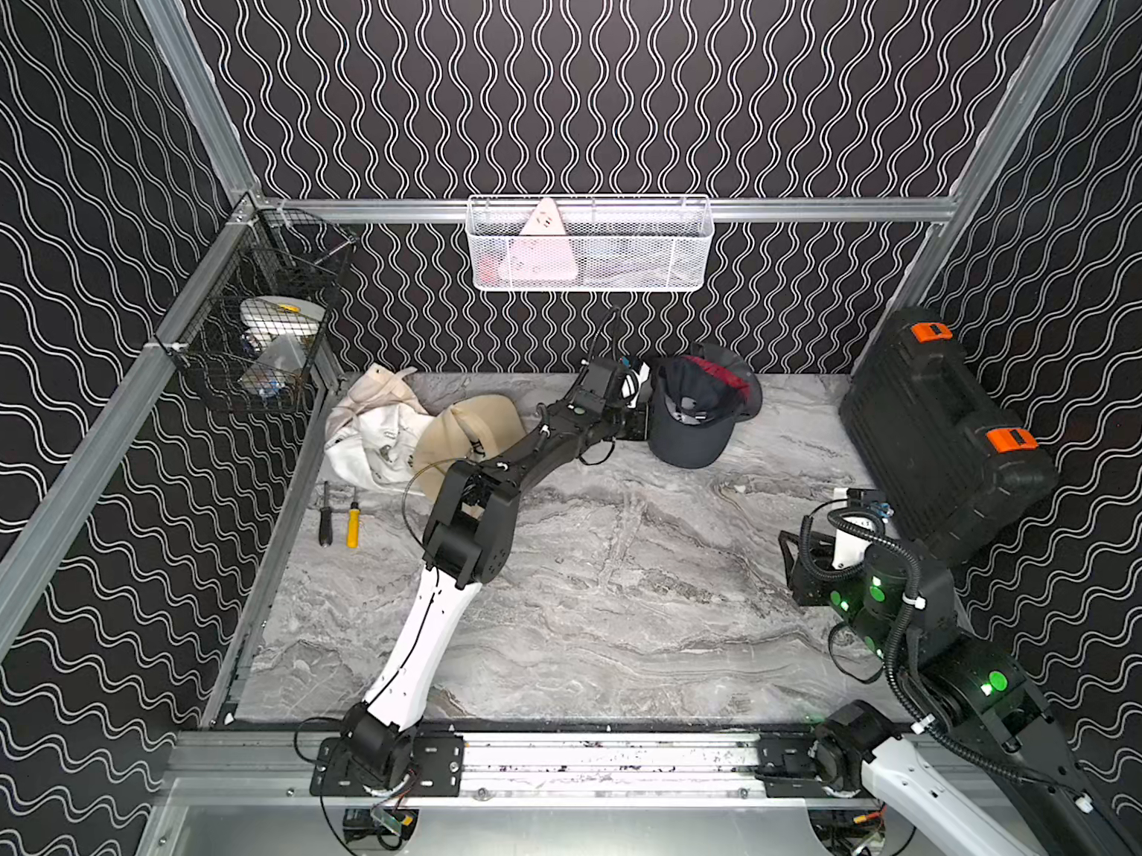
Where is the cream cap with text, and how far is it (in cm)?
(378, 386), 115.2 cm
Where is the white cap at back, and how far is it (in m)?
(378, 447), 1.047 m
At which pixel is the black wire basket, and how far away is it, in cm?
(256, 338), 84.3 cm
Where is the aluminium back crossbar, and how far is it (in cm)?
(266, 205), 92.7 cm
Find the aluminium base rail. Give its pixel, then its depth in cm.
(535, 763), 77.3 cm
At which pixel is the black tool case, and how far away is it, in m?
(919, 428), 0.891 m
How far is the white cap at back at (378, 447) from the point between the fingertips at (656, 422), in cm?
52.4
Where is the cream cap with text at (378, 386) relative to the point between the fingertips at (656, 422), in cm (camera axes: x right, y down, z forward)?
-55.8, -7.7, 12.3
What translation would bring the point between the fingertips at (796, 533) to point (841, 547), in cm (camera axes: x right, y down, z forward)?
1.7, 0.1, -8.4
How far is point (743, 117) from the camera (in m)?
0.865
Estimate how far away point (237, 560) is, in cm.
92.5
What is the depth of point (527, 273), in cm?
91.9
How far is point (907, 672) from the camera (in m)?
0.500
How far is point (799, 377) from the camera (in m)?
1.258
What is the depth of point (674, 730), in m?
0.804
